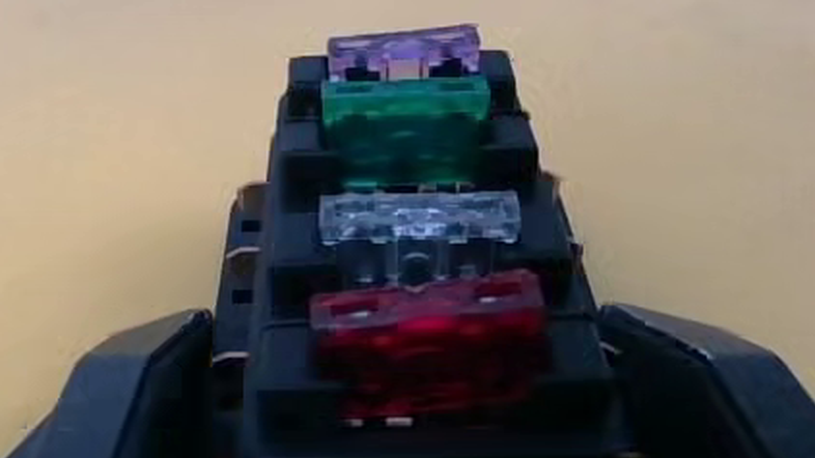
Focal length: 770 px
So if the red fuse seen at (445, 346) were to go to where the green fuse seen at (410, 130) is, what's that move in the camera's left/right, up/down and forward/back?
0 millimetres to the left; 26 millimetres up; 28 millimetres forward
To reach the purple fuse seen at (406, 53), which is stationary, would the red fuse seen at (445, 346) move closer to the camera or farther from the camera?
farther
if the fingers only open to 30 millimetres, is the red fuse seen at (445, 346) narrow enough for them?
yes
